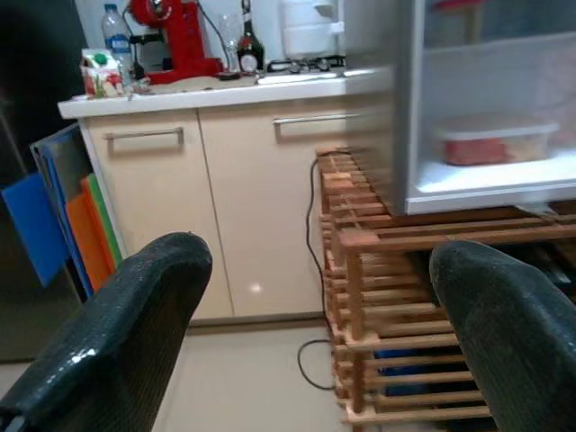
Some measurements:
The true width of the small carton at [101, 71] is 8.6 cm.
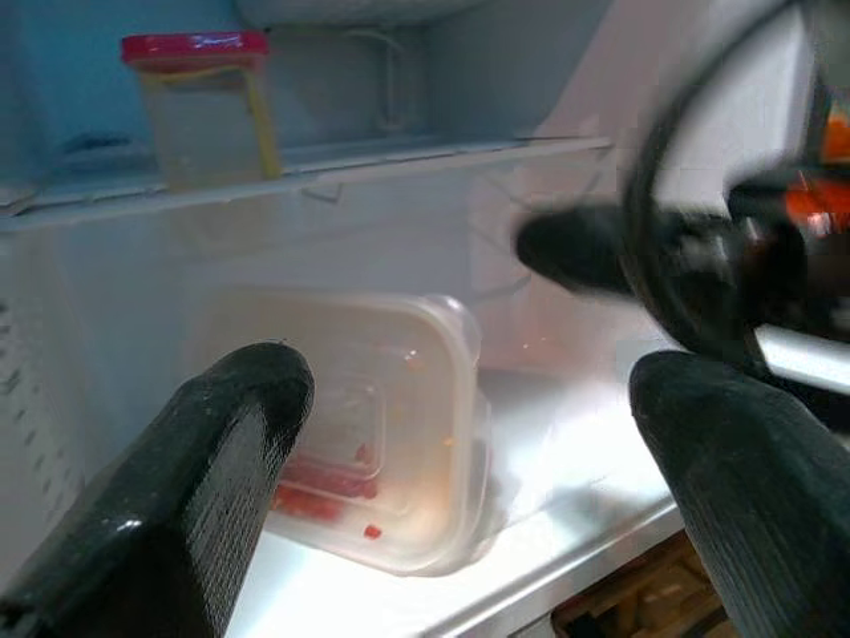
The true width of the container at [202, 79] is 5.0 cm.
